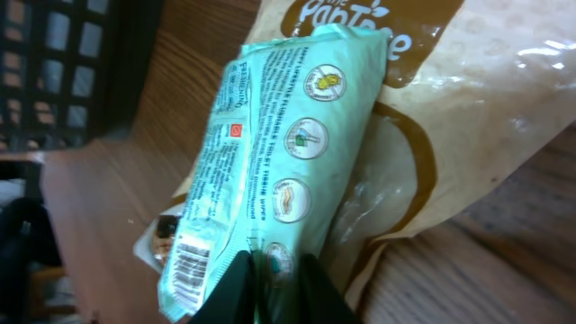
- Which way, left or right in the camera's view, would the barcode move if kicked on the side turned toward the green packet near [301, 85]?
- Left.
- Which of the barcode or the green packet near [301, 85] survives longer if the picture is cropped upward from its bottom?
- The green packet.
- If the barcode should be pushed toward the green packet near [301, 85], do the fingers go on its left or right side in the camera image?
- Left.
